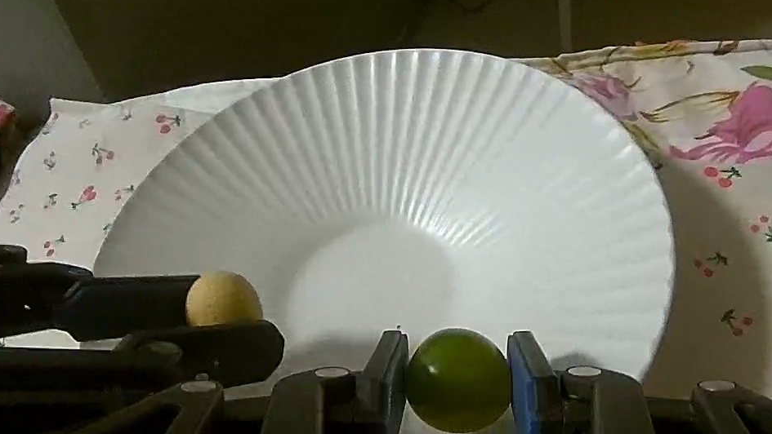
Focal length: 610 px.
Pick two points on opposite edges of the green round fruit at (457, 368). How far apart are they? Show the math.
Physical size ~ 2.4 cm
Edge pixels: (457, 329), (457, 432)
Apparent size = 432 - 329 = 103 px
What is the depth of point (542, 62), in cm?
32.2
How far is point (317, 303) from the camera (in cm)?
22.9
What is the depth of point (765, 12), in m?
0.94
